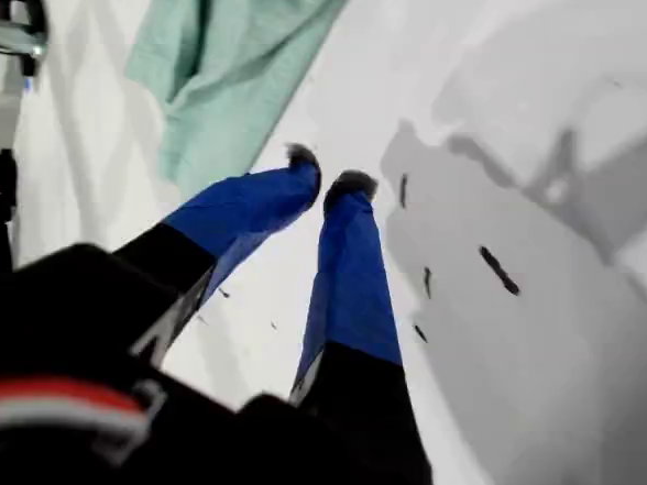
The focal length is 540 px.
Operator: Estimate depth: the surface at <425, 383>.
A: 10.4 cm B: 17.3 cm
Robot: B: 17.3 cm
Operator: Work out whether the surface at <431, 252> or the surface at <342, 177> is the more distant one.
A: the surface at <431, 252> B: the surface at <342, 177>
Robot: B: the surface at <342, 177>
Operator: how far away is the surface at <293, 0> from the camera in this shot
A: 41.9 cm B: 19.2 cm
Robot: B: 19.2 cm
